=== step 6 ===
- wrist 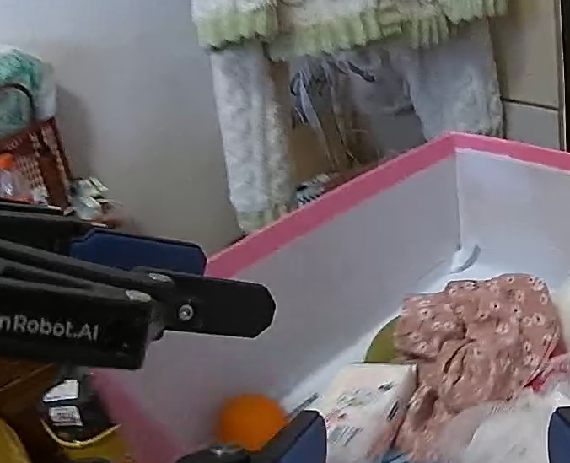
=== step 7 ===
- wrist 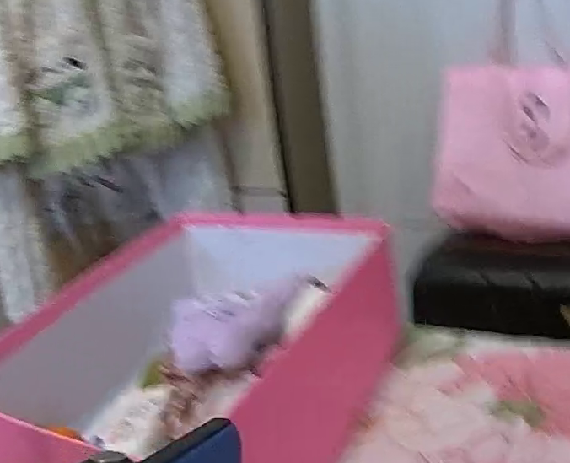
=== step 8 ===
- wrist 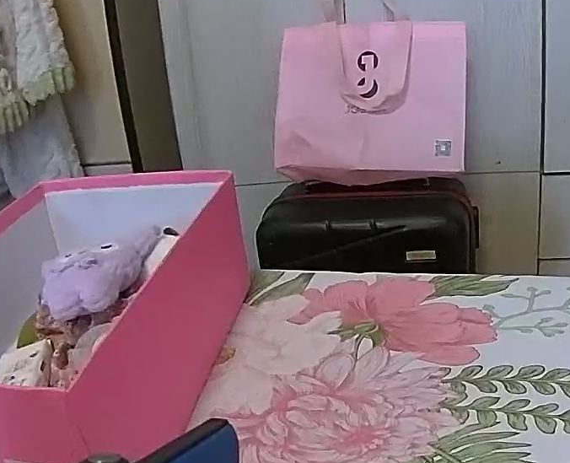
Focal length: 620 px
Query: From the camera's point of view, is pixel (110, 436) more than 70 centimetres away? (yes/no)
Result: no
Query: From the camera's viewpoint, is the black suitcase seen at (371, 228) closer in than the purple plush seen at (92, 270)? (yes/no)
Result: no
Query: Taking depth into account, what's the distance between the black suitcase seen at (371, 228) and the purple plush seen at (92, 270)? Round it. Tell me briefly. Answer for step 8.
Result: About 62 centimetres apart.
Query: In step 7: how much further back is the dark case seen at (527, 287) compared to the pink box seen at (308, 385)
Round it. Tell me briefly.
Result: Looks like 52 centimetres.
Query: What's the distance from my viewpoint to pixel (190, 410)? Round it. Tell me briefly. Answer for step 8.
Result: 41 centimetres from the camera.
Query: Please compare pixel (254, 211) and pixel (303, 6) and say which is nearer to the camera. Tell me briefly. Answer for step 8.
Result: Pixel (303, 6) is nearer the lens.
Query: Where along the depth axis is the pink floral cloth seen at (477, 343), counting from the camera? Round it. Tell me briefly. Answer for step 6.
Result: Close to 29 centimetres.
